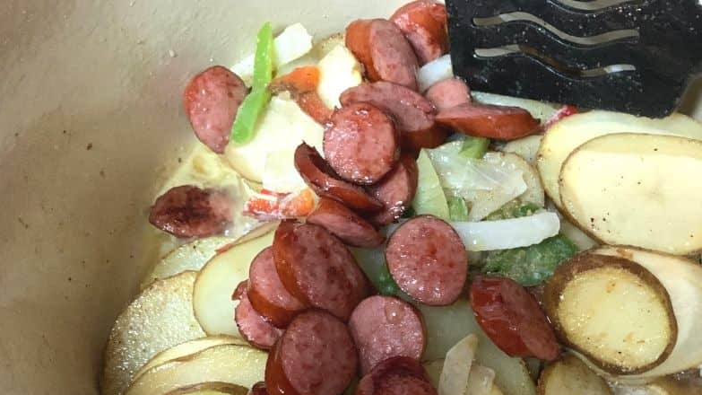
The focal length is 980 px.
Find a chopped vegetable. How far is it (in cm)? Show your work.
Location: (256, 88)
Edges: (241, 143), (272, 25)
Span in pixels = sqrt((272 - 241)**2 + (143 - 25)**2) = 122 px
True span ~ 5.3 cm
Depth = focal length * true span / span in pixels = 980 * 5.3 / 122 = 42.6 cm
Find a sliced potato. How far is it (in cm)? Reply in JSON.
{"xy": [652, 192], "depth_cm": 38.6}
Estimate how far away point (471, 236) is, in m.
0.399
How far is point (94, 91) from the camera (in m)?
0.396
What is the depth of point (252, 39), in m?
0.443
